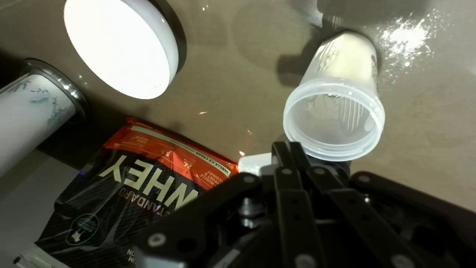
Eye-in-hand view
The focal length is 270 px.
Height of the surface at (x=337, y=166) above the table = 3.7 cm
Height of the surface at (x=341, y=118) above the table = 8.8 cm
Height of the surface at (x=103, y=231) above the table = 23.1 cm
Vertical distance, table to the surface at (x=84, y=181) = 17.5 cm
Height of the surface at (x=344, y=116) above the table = 8.5 cm
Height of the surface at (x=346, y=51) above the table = 5.1 cm
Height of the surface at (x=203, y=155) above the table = 2.7 cm
